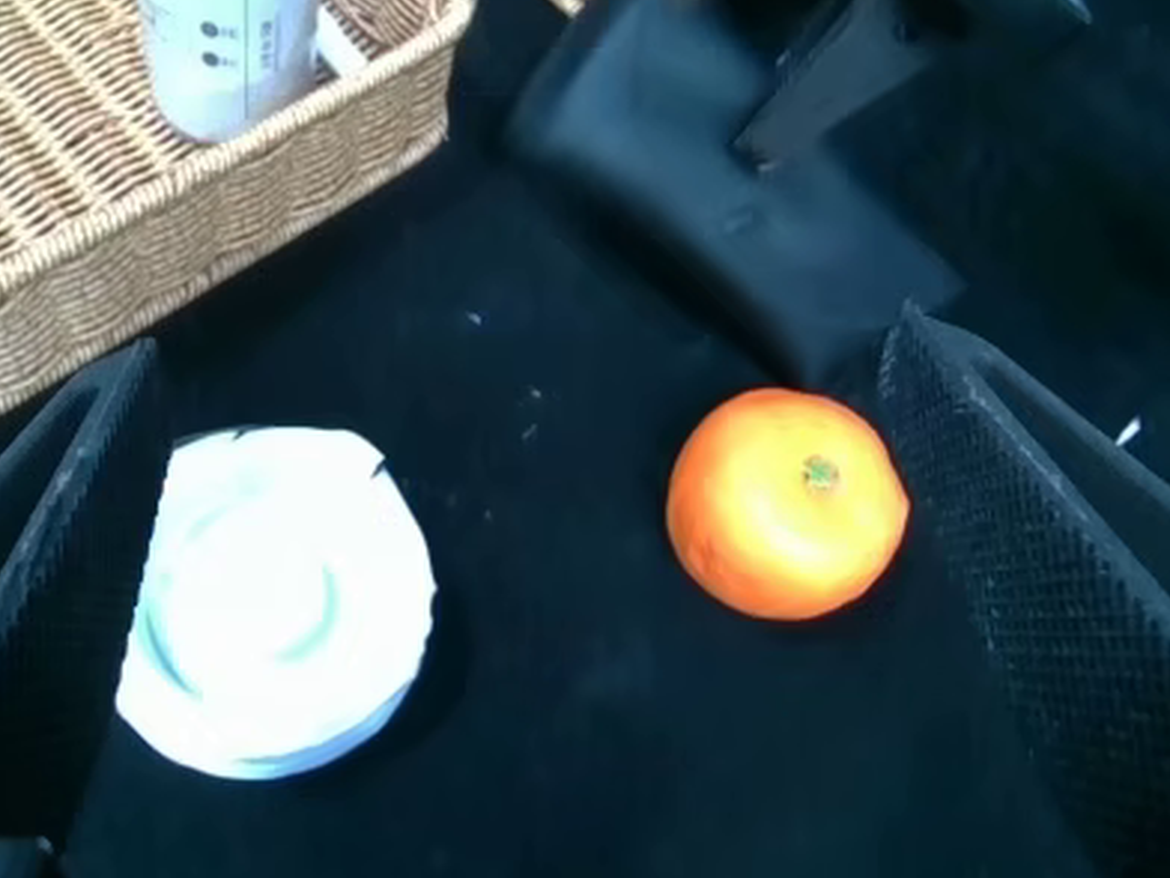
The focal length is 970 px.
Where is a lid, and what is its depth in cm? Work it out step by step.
Position in the image: (276, 601)
Edges: (246, 778), (326, 431)
Size in pixels = √((326 - 246)² + (778 - 431)²) = 356 px
Actual size ≈ 10.2 cm
Depth = focal length × actual size / size in pixels = 970 × 10.2 / 356 = 27.8 cm
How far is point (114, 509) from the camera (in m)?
0.104
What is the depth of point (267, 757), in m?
0.263
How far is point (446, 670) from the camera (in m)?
0.307
